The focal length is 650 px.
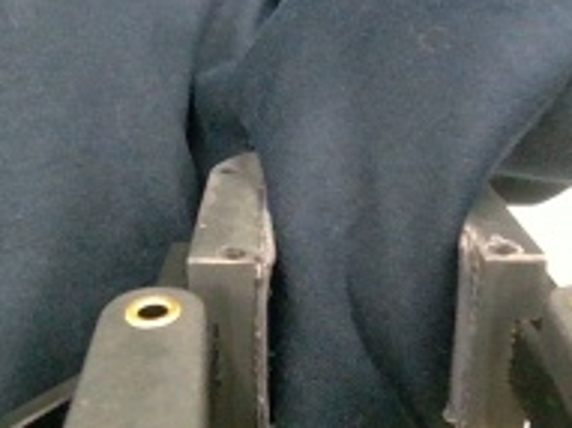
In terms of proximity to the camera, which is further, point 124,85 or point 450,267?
point 124,85

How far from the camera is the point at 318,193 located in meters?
0.087

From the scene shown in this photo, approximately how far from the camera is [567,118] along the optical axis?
8.0 cm

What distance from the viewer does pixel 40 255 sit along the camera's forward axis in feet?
0.308

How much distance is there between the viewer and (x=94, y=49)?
10.7 centimetres

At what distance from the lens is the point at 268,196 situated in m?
0.094

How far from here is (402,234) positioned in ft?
0.260

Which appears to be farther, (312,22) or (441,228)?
(312,22)

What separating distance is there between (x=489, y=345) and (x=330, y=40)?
0.155ft

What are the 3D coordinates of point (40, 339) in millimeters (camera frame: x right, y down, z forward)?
(-35, 18, 94)

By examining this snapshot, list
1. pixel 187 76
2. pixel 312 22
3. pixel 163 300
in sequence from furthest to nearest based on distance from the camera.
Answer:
pixel 187 76 > pixel 312 22 > pixel 163 300

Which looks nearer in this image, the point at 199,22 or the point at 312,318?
the point at 312,318

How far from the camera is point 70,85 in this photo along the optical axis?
0.330 ft

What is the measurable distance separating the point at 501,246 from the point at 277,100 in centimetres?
4.2

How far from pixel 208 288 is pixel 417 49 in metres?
0.040

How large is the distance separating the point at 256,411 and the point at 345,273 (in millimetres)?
21

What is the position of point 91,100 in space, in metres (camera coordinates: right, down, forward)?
(-0.032, -0.019, 0.104)

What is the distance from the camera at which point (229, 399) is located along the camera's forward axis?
0.084 metres

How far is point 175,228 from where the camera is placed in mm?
119

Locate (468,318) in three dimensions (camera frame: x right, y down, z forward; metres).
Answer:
(0.021, 0.012, 0.076)

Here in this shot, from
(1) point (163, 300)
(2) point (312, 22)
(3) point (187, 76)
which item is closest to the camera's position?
(1) point (163, 300)
